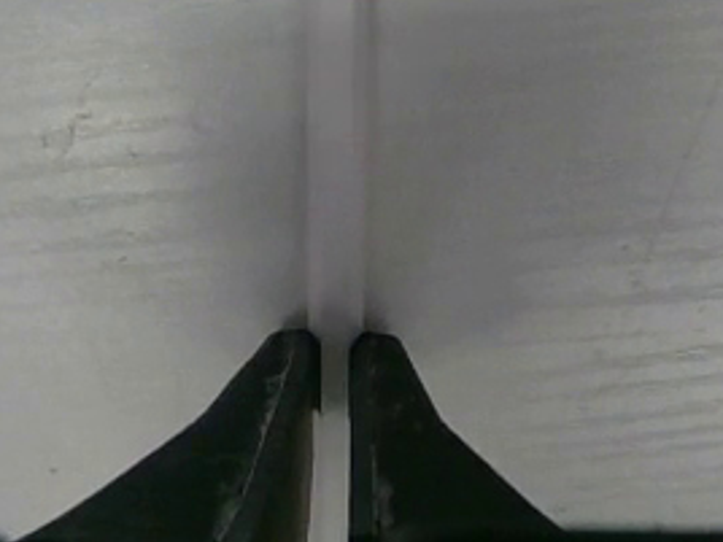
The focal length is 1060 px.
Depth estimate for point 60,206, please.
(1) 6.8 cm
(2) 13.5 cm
2
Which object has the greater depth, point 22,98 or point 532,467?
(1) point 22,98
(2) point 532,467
2
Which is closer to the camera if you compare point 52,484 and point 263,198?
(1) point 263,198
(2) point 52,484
1
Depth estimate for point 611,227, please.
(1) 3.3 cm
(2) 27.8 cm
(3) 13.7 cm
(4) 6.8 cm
3
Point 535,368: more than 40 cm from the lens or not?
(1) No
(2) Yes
1
